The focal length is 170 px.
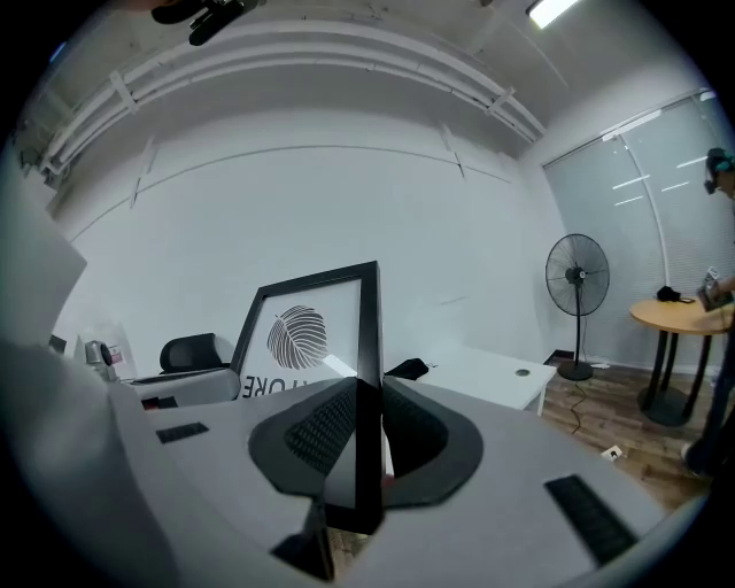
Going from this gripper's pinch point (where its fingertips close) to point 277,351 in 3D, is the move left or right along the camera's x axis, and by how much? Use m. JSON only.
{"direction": "left", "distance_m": 0.074}

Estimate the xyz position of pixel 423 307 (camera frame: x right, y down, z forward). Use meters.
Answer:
(0.325, 0.082, 1.007)

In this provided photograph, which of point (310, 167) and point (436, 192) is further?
point (436, 192)

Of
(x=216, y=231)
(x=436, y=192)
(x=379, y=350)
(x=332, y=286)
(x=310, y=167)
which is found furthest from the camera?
(x=436, y=192)

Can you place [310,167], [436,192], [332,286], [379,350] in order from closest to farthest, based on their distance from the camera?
[379,350], [332,286], [310,167], [436,192]

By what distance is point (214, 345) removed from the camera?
2.064 feet

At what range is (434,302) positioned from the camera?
1031 mm

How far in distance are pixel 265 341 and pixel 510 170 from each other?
108.55 inches

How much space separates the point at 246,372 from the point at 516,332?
1.856 metres

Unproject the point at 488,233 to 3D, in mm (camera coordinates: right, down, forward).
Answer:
(991, -495, 1228)

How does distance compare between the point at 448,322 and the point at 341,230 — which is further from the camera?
the point at 448,322

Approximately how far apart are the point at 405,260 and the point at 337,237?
41.5cm

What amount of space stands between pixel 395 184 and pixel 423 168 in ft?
1.068

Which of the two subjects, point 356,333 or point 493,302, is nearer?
point 356,333

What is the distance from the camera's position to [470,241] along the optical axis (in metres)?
1.157

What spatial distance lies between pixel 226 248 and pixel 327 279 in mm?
929

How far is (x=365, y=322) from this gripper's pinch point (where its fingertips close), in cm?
4.1

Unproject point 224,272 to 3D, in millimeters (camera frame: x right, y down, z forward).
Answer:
(-731, -105, 729)

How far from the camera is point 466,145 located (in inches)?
50.92

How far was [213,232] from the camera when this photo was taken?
2.341ft

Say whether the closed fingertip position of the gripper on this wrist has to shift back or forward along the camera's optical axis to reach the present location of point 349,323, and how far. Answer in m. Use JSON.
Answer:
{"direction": "forward", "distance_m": 0.030}

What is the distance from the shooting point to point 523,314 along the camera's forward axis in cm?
131.1

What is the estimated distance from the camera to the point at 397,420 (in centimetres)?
8.5

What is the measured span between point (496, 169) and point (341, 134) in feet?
5.483

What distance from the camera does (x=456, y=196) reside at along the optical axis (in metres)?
1.160

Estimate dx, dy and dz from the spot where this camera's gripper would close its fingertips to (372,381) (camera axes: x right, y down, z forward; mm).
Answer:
(10, 7, 3)

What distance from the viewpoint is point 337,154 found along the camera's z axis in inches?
36.33
